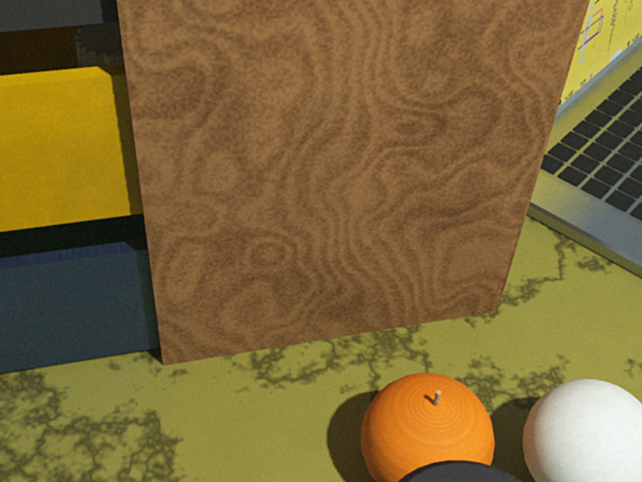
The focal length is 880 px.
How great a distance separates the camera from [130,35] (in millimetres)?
357

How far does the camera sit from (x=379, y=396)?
0.45 m

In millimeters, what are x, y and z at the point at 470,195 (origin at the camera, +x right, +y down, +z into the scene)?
(80, -24, 474)

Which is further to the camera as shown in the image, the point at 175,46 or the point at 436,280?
the point at 436,280

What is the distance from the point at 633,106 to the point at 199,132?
1.405 ft

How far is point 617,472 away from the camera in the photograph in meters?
0.42

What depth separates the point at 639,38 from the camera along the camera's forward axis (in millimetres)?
761

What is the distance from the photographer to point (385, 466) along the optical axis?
42.7 cm

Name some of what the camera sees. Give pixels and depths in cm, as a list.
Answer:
- ball (590,442): 42.0 cm

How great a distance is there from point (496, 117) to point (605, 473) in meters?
0.18

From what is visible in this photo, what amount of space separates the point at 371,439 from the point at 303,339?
0.11 meters

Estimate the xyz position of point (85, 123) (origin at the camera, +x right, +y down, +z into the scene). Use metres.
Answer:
(-0.106, -0.053, 0.393)

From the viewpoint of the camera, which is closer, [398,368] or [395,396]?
[395,396]

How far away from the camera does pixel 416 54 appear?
399 millimetres

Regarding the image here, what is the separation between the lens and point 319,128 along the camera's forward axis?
1.363 ft

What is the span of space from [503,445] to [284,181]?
0.19 metres

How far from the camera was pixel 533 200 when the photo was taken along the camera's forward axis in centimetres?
61.4
